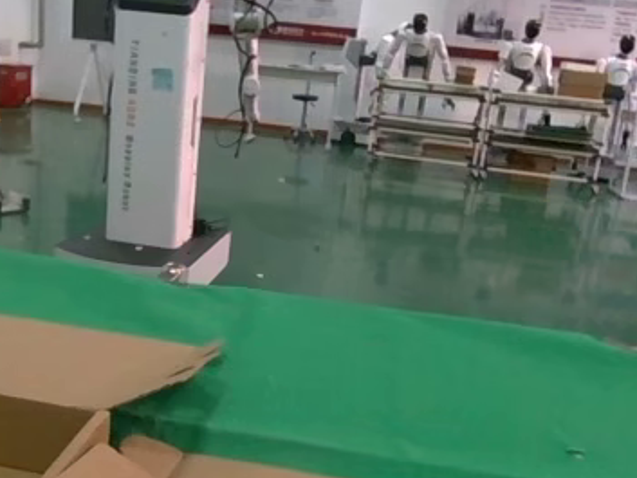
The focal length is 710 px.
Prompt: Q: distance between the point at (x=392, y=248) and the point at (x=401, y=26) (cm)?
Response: around 311.9 cm

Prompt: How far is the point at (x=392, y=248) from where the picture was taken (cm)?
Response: around 399.1 cm

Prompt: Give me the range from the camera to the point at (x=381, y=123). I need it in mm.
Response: around 6329 mm

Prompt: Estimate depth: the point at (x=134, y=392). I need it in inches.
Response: around 18.8 in

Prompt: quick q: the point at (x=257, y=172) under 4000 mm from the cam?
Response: no

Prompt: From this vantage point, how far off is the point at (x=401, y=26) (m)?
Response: around 6.412 m

